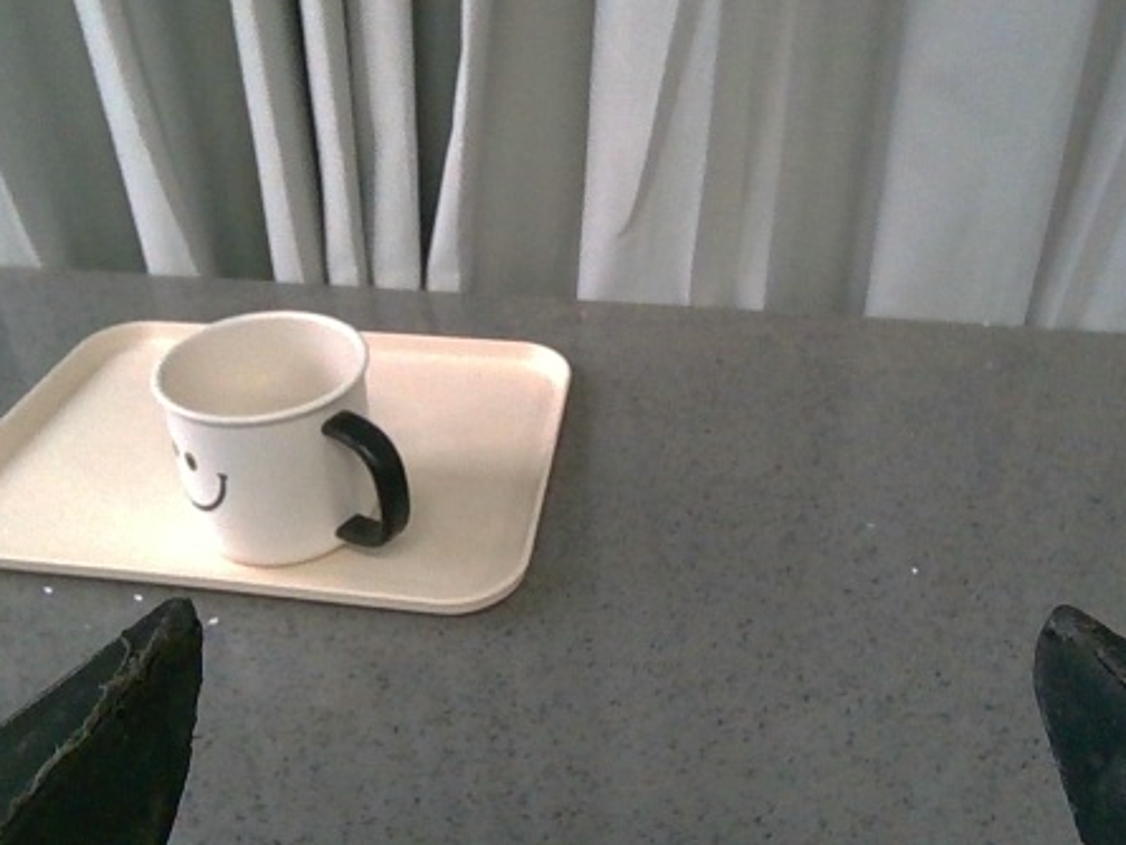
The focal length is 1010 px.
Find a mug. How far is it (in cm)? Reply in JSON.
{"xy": [287, 464], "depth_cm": 41.6}
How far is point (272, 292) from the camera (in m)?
0.705
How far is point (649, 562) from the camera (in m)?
0.461
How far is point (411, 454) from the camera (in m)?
0.533
